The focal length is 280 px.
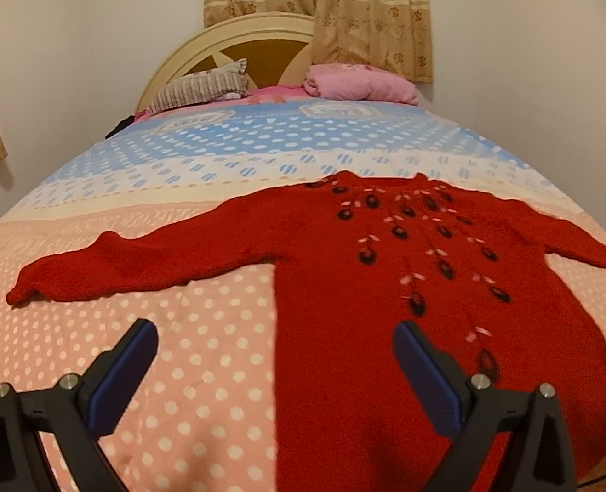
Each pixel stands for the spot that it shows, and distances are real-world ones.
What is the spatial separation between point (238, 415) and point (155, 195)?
0.40 metres

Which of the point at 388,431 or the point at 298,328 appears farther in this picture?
the point at 298,328

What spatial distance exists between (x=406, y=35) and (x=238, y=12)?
3.606ft

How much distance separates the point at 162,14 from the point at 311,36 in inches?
40.31

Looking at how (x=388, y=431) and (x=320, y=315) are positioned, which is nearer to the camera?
(x=388, y=431)

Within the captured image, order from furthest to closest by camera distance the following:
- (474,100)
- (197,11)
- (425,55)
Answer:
(474,100) → (425,55) → (197,11)

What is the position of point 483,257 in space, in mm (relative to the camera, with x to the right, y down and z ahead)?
(216, 14, 281)

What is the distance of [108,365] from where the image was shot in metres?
0.07

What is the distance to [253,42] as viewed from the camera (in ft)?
4.57

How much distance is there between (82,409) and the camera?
4.8 cm

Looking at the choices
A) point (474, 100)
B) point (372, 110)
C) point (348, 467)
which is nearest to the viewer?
point (348, 467)

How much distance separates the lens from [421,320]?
0.22 m

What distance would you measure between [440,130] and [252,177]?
0.70 meters

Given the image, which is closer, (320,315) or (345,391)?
(345,391)

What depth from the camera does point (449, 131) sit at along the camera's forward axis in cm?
80.1

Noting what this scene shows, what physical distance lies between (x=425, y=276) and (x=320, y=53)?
1.70 metres

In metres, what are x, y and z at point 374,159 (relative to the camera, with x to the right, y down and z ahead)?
(0.144, -0.171, 0.527)

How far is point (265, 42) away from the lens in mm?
1401

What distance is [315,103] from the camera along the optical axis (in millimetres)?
1096

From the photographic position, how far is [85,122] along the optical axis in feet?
4.85

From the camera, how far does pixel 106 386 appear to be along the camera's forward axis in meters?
0.06

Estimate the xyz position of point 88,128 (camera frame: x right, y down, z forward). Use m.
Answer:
(-1.622, -0.907, 1.532)

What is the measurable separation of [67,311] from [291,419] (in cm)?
26.2
